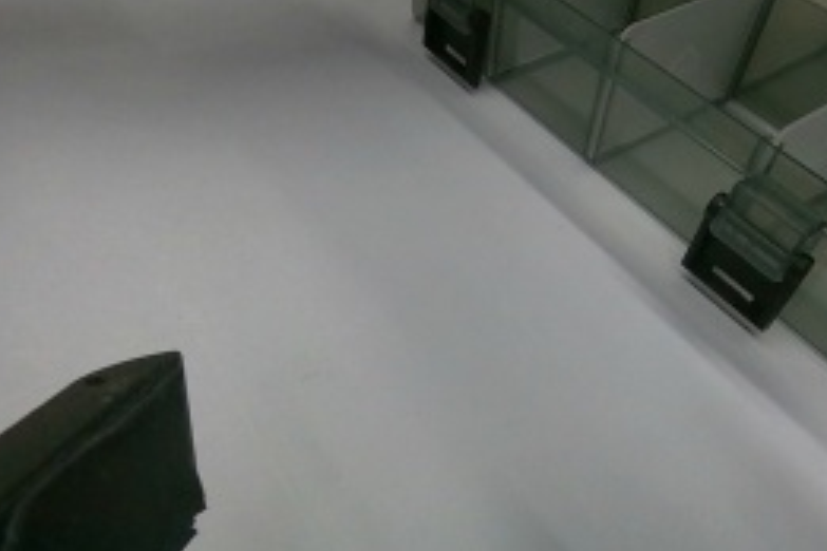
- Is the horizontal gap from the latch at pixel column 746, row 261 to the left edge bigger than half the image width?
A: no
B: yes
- B
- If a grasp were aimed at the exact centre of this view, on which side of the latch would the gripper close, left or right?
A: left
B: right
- A
